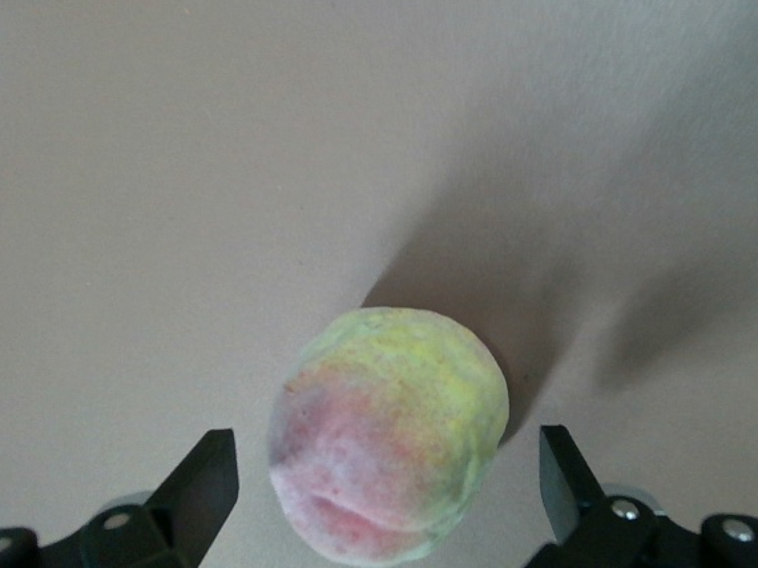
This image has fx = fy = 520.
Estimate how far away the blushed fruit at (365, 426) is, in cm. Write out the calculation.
Real size ≈ 6.3 cm
Edges: (282, 387), (480, 482)
Size in the image = √((480 - 282)² + (482 - 387)²) = 220 px
Distance = focal length × real size / size in the image = 520 × 6.3 / 220 = 14.9 cm
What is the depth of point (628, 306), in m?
0.164
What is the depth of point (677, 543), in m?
0.100
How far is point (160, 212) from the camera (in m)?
0.215
